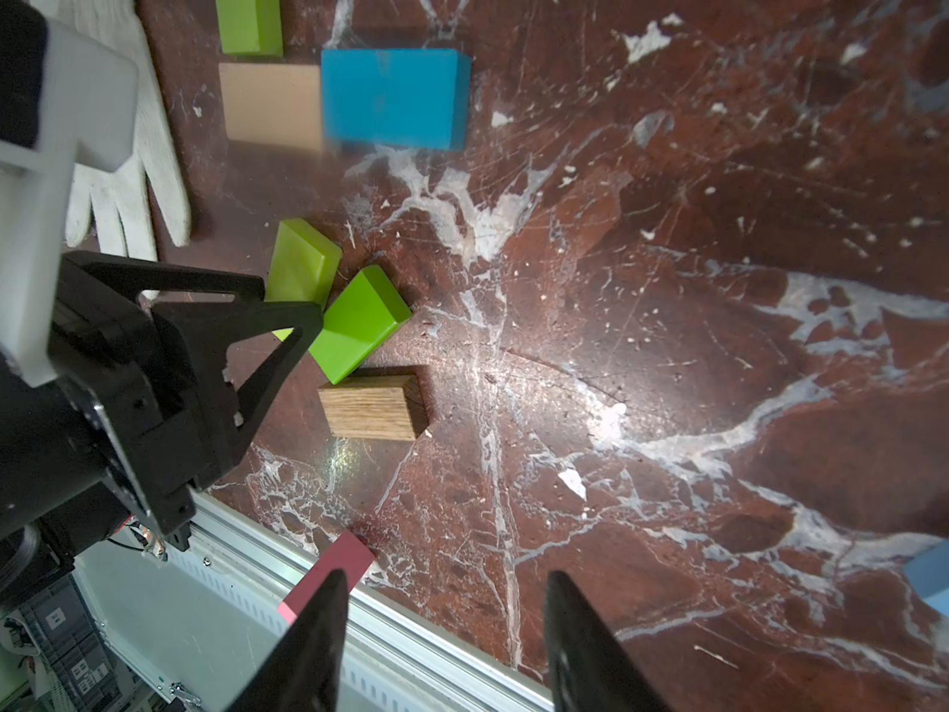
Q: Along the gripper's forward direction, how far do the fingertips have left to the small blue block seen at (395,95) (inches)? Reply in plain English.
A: Measured along the approach axis, the fingertips are short of the small blue block seen at (395,95) by 4.5 inches.
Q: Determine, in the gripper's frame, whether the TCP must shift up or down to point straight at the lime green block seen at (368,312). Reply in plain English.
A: In the gripper's frame, the vertical direction toward the lime green block seen at (368,312) is up.
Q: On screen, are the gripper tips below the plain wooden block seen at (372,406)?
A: Yes.
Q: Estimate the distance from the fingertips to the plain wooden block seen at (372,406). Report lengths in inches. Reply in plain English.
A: The gap between the jaw tips and the plain wooden block seen at (372,406) is about 4.9 inches.
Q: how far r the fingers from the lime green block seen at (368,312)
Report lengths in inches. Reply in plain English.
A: Measured at the fingertips, my distance to the lime green block seen at (368,312) is 4.9 inches.
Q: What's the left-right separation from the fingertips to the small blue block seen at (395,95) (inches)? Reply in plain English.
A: Taken left-right from the claw, the small blue block seen at (395,95) is located 0.8 inches to the left.
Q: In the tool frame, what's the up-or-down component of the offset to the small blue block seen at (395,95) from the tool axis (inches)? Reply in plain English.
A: In the eye-in-hand camera, the up/down gap between the gripper's aim and the small blue block seen at (395,95) is 4.1 inches up.
